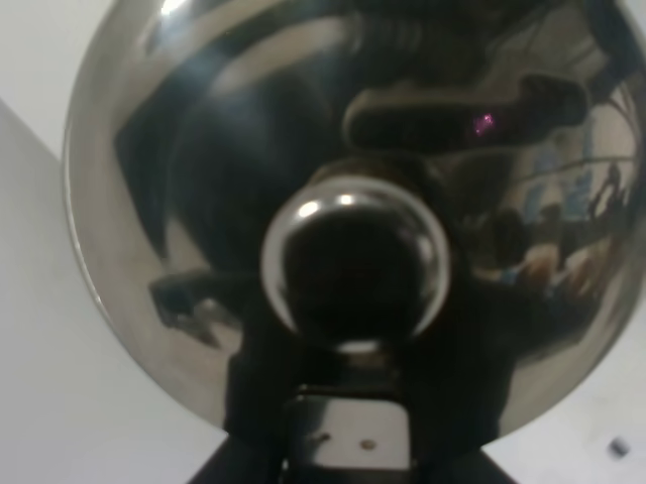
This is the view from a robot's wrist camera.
[request] Find the depth of the spot at pixel (13, 242).
[reply] 39.0 cm
[request] Could you check which is nearer to the camera, the spot at pixel (57, 64) or the spot at pixel (591, 405)?
[reply] the spot at pixel (591, 405)
[request] Give me the range from the camera to the spot at pixel (596, 445).
[reply] 28.3 cm
[request] does the spot at pixel (64, 57) sit closer to the lens than the spot at pixel (21, 378) does
[reply] yes
[request] Looking at this photo, what's the depth of the spot at pixel (60, 63)?
[reply] 30.9 cm
[request] How far does the spot at pixel (13, 242) sit from the spot at pixel (57, 64)?
[reply] 13.4 cm
[request] Kindly provide the distance between the spot at pixel (60, 63) and the spot at pixel (596, 445).
[reply] 31.6 cm
